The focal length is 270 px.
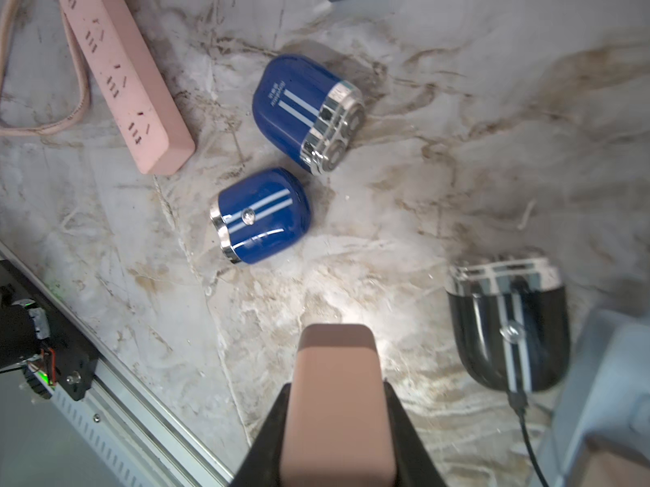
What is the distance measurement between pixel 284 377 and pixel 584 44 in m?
0.28

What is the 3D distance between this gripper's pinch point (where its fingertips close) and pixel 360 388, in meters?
0.03

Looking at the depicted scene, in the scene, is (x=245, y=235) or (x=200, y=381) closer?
(x=245, y=235)

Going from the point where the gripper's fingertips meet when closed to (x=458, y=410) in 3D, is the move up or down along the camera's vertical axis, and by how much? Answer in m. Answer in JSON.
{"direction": "down", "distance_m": 0.054}

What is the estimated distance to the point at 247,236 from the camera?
0.19m

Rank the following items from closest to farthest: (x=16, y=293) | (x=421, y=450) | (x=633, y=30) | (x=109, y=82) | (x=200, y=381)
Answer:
(x=421, y=450), (x=633, y=30), (x=109, y=82), (x=200, y=381), (x=16, y=293)

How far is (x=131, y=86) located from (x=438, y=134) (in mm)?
236

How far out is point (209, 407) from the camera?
267 millimetres

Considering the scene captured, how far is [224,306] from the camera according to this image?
0.25 metres

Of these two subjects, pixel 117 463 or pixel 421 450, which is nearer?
pixel 421 450

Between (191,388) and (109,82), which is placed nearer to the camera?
(109,82)

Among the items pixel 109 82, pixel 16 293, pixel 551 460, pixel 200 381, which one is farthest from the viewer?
pixel 16 293

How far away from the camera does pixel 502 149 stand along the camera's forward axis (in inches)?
6.10

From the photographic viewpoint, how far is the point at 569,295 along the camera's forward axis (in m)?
0.15

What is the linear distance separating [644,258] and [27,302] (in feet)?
1.85

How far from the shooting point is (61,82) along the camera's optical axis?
300 mm

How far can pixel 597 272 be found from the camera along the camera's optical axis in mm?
144

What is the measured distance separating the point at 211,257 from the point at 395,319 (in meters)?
0.17

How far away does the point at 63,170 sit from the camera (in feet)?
1.03

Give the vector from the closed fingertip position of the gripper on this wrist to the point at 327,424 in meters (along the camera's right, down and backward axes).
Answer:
(-0.004, -0.009, 0.029)

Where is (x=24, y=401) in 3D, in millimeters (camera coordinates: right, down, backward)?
(-411, 203, -394)

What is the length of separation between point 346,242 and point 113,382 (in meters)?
0.32

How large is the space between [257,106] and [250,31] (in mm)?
75

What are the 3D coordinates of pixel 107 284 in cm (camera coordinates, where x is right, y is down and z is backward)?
(-23.5, 4.2, -30.6)

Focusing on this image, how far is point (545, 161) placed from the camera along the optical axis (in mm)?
148

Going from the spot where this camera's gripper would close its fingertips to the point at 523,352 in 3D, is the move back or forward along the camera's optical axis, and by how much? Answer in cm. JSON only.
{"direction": "forward", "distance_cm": 3.9}

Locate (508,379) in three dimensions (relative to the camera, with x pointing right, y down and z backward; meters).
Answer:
(0.097, 0.067, -0.140)
